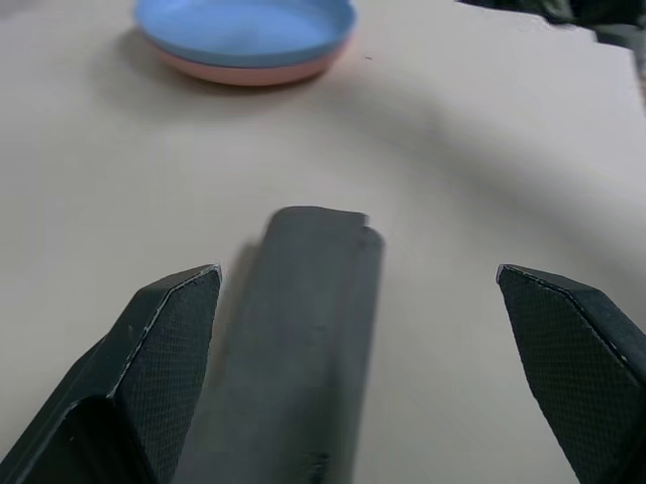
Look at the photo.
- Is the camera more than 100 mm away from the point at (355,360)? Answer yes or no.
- yes
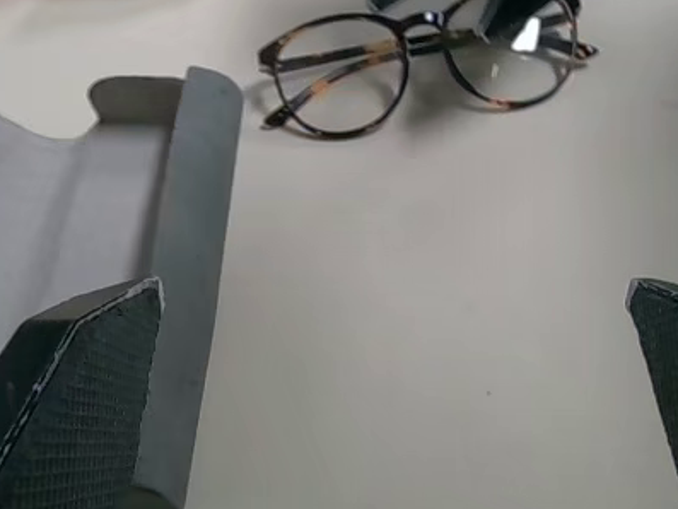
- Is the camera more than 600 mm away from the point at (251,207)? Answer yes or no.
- no
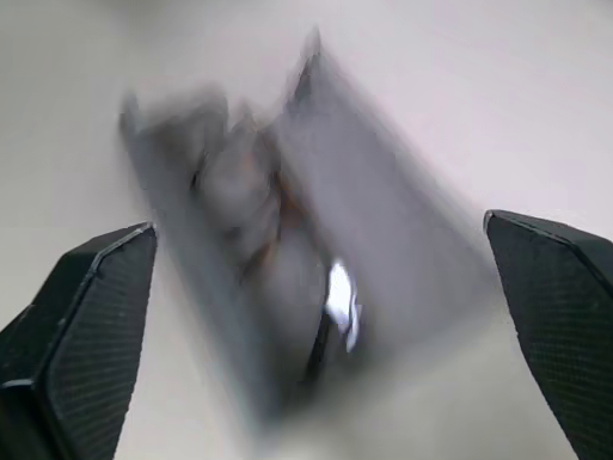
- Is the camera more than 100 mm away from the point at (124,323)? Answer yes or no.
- no
